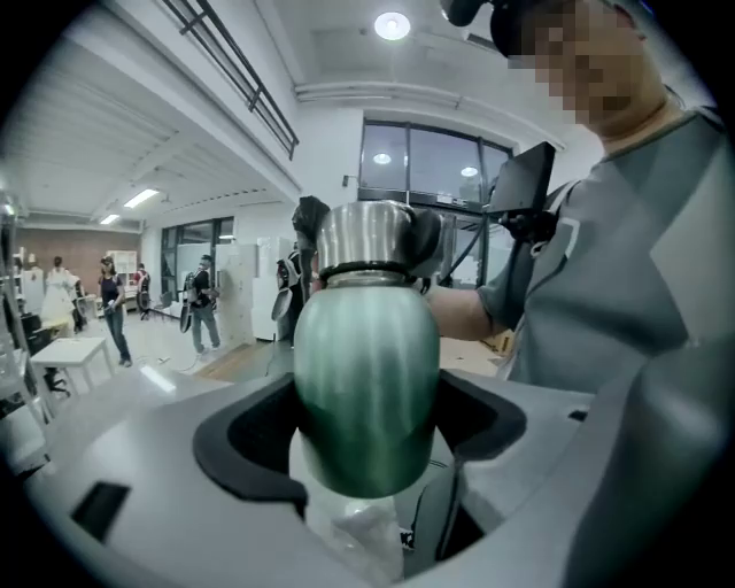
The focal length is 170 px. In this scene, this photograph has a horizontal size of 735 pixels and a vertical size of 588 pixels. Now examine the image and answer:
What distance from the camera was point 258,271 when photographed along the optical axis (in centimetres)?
267.6

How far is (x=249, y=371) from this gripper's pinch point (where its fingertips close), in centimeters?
239.4

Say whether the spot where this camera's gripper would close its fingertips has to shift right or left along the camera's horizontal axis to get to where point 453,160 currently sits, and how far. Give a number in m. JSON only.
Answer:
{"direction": "right", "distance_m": 1.839}

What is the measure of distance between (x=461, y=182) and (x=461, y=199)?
44.5cm

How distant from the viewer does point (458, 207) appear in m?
2.960

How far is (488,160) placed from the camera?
2.865 m

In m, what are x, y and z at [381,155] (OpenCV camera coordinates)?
(0.324, -2.734, 2.971)

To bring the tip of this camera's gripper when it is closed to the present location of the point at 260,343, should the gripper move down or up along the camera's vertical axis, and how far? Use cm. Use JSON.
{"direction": "down", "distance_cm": 86.8}

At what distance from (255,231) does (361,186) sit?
222.0 cm

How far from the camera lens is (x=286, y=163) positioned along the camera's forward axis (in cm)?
205.8

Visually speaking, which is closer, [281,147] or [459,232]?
[281,147]

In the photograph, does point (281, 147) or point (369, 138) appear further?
point (369, 138)

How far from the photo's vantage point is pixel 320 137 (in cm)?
265.4

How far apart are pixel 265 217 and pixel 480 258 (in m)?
4.301

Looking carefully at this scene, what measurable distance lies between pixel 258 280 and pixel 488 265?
14.095ft

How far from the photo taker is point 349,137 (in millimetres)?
2665

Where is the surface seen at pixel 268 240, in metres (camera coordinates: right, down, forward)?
(-1.620, -0.834, 2.599)

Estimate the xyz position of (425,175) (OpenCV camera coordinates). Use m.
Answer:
(1.190, -2.312, 2.984)

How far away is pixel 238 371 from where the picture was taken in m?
1.775

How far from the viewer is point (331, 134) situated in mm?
2649

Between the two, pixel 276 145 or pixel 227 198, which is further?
pixel 227 198

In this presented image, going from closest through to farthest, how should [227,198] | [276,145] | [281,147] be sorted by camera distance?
[276,145]
[281,147]
[227,198]

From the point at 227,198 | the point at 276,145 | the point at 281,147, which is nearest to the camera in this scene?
the point at 276,145

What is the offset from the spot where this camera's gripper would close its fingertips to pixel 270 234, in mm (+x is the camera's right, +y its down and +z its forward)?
(-1792, -1102, 2816)

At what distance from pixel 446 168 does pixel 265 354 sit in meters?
4.728

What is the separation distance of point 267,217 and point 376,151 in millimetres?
2546

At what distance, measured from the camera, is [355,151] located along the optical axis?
270.8 cm
